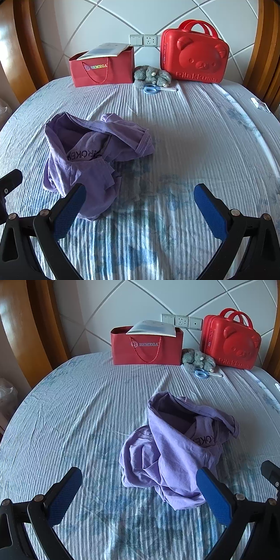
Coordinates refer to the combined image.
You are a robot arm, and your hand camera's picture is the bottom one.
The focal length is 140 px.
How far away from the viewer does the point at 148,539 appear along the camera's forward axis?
172 mm

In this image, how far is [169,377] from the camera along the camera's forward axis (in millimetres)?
460

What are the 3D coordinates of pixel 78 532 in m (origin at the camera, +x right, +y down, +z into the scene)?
(-0.117, 0.212, 0.177)

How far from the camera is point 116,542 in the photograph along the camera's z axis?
0.17 meters

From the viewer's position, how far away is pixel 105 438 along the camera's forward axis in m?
0.31

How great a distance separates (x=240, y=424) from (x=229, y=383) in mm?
207

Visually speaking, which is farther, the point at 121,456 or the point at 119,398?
the point at 119,398

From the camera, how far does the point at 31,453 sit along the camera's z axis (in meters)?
0.29

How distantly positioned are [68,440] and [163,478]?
0.806 feet

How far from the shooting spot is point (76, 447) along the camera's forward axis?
0.984ft

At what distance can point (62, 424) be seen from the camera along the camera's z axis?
0.35 meters

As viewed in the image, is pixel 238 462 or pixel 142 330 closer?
pixel 238 462

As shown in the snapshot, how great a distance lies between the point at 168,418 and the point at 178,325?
736mm

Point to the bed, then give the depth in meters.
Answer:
[60,415], 0.373 meters

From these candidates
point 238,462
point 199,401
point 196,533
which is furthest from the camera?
point 199,401

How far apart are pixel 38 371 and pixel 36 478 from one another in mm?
818

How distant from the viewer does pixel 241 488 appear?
8.34 inches

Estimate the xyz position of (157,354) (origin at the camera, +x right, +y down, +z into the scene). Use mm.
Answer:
(69, -249, 483)
